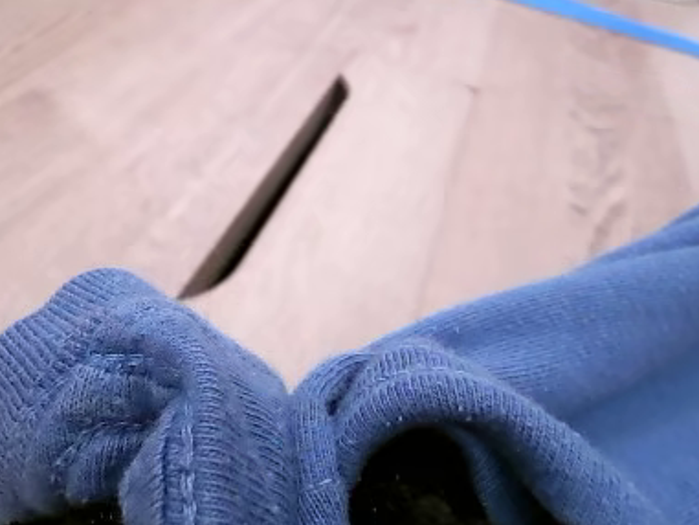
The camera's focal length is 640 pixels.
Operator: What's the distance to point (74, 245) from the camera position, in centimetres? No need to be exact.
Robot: 23 cm from the camera.
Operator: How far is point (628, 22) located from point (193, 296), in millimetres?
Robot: Roughly 518 mm in a straight line.
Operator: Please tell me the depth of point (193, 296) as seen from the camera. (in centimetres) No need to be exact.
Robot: The camera is 23 cm from point (193, 296).
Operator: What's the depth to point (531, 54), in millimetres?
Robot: That's 473 mm.
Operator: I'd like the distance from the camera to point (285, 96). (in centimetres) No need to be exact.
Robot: That's 35 cm.
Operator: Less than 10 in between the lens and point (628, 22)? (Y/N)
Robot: N
